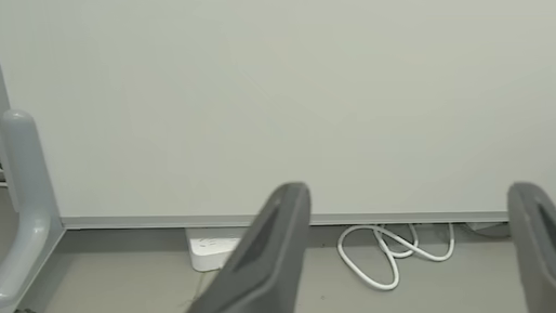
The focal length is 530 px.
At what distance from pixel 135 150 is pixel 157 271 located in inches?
7.55

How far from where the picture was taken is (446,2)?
2.145ft

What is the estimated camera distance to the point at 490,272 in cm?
80.3

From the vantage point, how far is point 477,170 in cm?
77.7

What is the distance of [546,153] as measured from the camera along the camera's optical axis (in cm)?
75.4

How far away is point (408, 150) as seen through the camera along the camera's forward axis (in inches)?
30.15

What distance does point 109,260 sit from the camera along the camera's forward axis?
88.6 centimetres

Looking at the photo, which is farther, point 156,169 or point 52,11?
point 156,169

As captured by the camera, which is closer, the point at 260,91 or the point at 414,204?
the point at 260,91

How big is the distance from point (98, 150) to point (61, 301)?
0.214m

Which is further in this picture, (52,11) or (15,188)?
(15,188)

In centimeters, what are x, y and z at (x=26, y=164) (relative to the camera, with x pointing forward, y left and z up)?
(79.7, 31.8, -1.0)

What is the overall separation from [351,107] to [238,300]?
0.669 meters

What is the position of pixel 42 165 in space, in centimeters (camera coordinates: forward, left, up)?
(80.6, 30.2, -1.2)

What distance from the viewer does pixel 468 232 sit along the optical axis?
0.896 metres

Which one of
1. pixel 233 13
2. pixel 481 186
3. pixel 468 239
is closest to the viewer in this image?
pixel 233 13

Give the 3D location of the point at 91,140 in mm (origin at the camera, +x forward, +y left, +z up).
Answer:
(786, 237, 21)

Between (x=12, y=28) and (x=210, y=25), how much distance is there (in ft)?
0.740

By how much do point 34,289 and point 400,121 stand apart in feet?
1.851

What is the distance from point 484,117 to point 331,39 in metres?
0.249

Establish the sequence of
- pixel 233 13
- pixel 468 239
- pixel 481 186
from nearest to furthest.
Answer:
pixel 233 13 → pixel 481 186 → pixel 468 239

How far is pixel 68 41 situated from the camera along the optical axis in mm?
718

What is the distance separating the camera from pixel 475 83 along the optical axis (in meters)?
0.705
